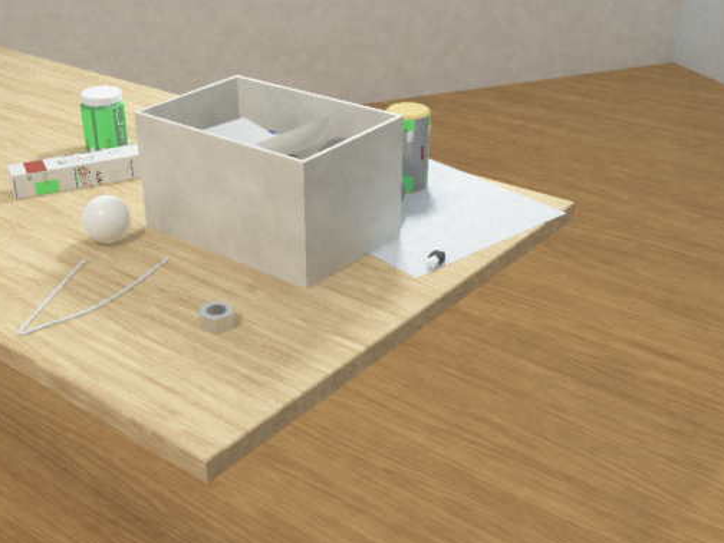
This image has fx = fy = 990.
1. Measure how far the nut at (216, 318) and the box at (75, 171) are from each other. Give it in m. Leave out the unit.
0.50
2. the camera and the nut at (216, 318) more than 0.71 m apart? Yes or no?
Yes
3. Which one is more in the foreground, the spot at (517, 246) or the jar at (104, 118)?
spot at (517, 246)
